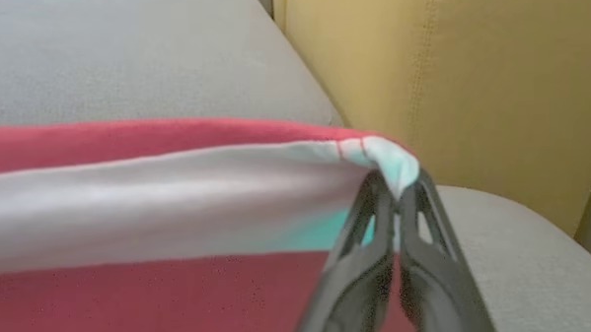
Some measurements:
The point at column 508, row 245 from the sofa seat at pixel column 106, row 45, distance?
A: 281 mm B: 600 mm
B
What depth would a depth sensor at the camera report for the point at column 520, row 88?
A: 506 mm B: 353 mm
A
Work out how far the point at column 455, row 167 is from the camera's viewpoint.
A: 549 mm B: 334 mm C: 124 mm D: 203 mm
A
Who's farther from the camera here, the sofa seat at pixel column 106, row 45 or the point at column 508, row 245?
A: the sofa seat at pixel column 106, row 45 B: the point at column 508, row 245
A
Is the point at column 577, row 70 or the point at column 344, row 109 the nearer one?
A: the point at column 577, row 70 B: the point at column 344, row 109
A
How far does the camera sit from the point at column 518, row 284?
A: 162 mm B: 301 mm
B
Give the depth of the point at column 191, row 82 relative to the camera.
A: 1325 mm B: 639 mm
B
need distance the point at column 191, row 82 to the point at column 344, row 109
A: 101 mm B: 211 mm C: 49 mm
B
